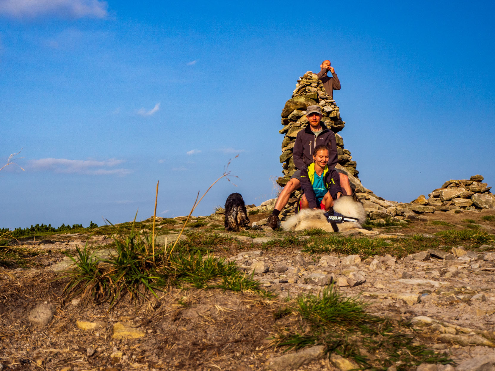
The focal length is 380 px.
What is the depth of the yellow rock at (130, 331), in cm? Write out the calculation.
Opposite edges: (113, 333), (145, 333)
True size ~ 25.0 cm
Size in the image = 145 - 113 = 32 px
Depth = focal length * true size / size in the image = 380 * 25.0 / 32 = 296.9 cm
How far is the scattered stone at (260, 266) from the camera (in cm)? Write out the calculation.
Opposite edges: (251, 267), (269, 267)
True size ~ 20.5 cm
Size in the image = 269 - 251 = 18 px
Depth = focal length * true size / size in the image = 380 * 20.5 / 18 = 432.8 cm
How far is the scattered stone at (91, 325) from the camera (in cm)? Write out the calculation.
Opposite edges: (76, 324), (106, 326)
True size ~ 25.3 cm
Size in the image = sqrt((106 - 76)**2 + (326 - 324)**2) = 30 px
Depth = focal length * true size / size in the image = 380 * 25.3 / 30 = 320.5 cm
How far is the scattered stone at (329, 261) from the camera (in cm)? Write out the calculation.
Opposite edges: (319, 261), (339, 261)
True size ~ 26.0 cm
Size in the image = 339 - 319 = 20 px
Depth = focal length * true size / size in the image = 380 * 26.0 / 20 = 494.0 cm
